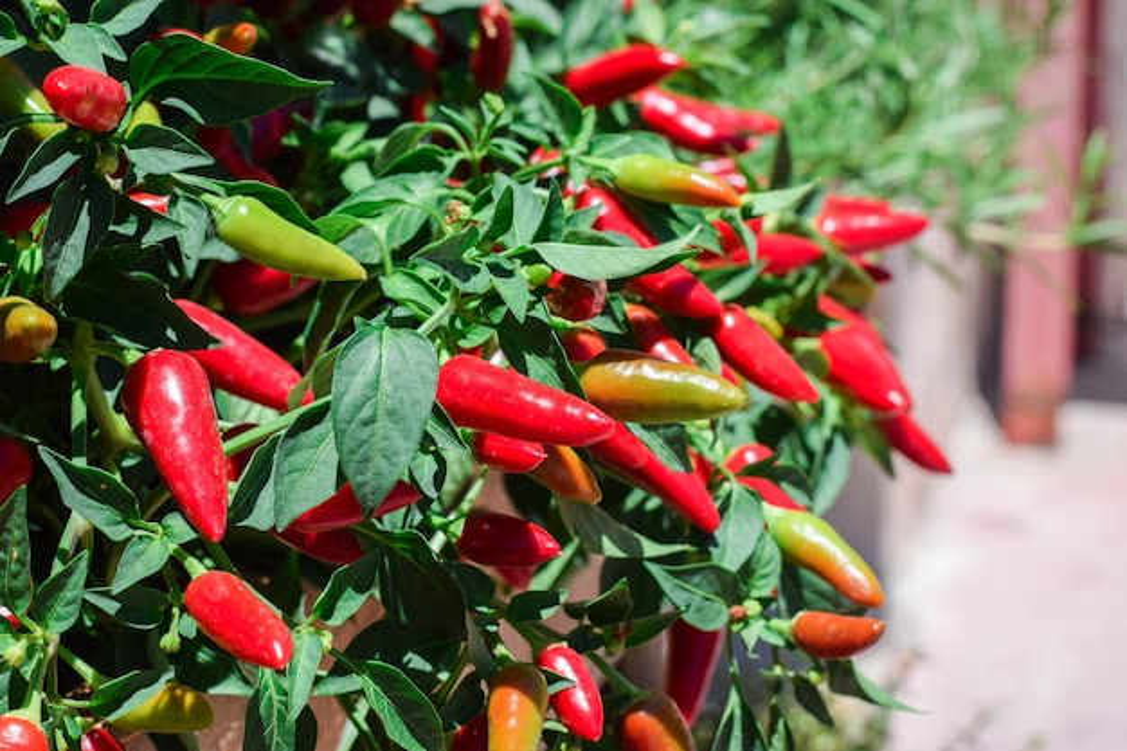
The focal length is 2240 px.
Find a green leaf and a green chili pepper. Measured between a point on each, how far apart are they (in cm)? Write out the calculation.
Green leaf: at (380, 406), depth ~ 44.1 cm
Green chili pepper: at (279, 242), depth ~ 47.8 cm
Offset across the image ~ 4.2 cm
Depth offset = 47.8 - 44.1 = 3.7 cm
Straight-line distance = sqrt(offset across the image**2 + depth offset**2) = sqrt(4.2**2 + 3.7**2) = 5.6 cm
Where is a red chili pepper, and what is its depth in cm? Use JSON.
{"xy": [180, 434], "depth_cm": 46.9}
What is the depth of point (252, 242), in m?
0.477
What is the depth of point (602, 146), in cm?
56.9
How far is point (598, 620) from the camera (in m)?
0.526
